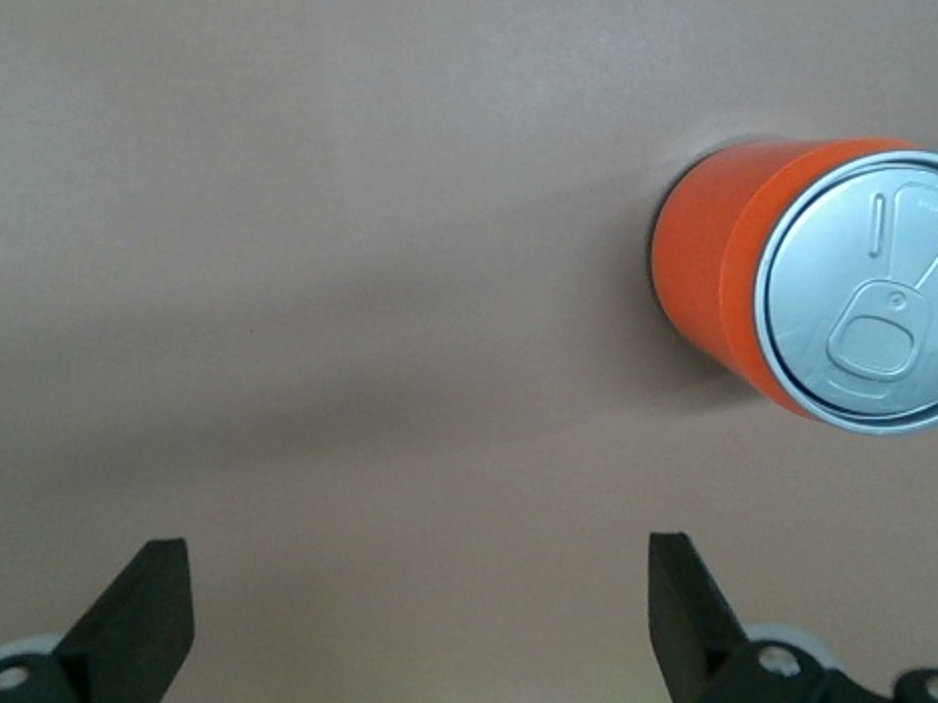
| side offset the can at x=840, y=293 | 22.3cm to the right |
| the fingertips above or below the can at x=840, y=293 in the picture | below |
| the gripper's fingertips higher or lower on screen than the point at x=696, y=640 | higher |
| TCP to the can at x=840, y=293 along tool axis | 27.9cm |
